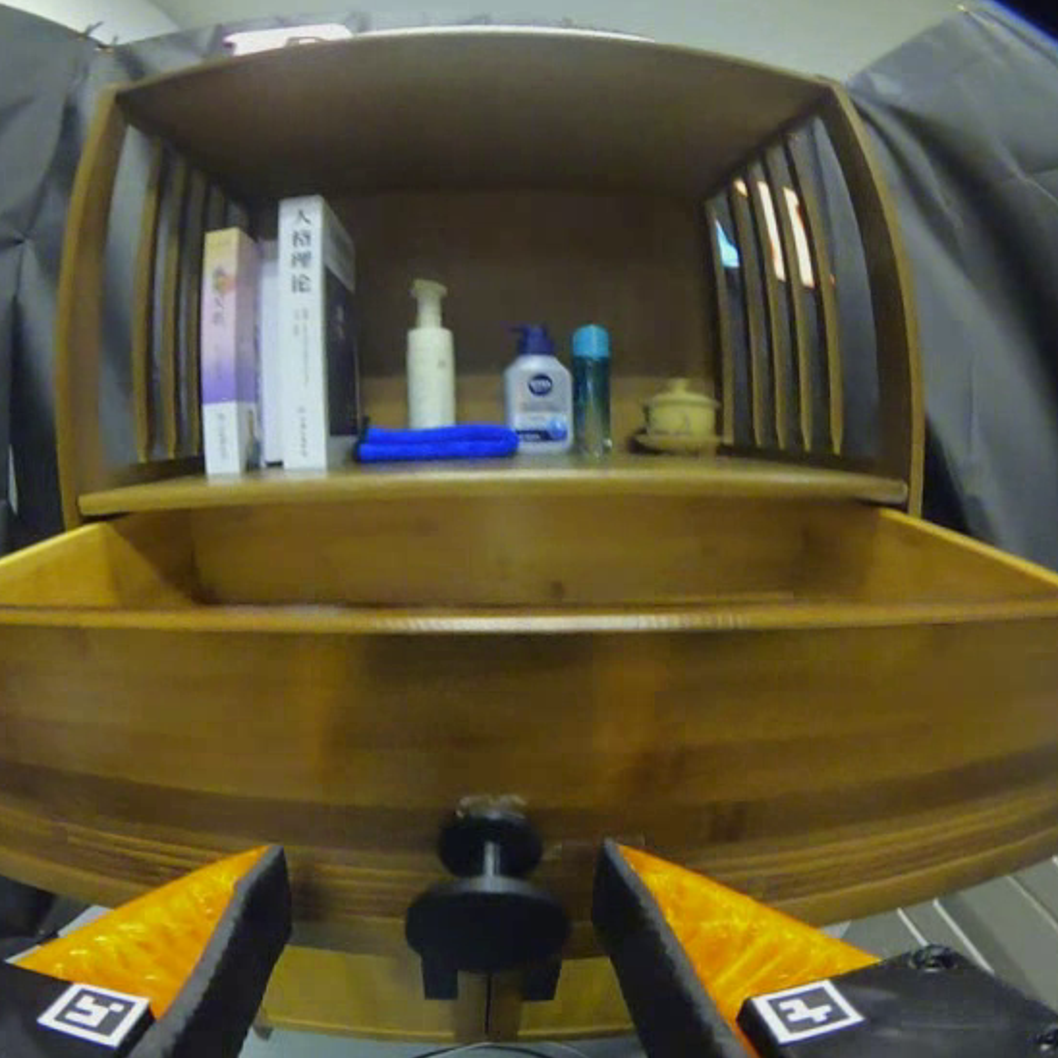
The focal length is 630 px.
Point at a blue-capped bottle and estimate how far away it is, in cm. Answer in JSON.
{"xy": [537, 390], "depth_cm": 54.1}
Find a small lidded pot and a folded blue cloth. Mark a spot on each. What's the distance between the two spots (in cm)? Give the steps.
Small lidded pot: at (680, 416), depth ≈ 55.4 cm
Folded blue cloth: at (439, 443), depth ≈ 51.2 cm
Gap in the image plane ≈ 23.6 cm
Depth gap = 55.4 - 51.2 = 4.2 cm
Straight-line distance = √(gap in the image plane² + depth gap²) = √(23.6² + 4.2²) = 24.0 cm
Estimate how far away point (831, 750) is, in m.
0.14
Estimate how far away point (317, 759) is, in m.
0.14
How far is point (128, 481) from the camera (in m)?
0.41
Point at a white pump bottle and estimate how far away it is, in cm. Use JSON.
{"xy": [431, 356], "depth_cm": 54.1}
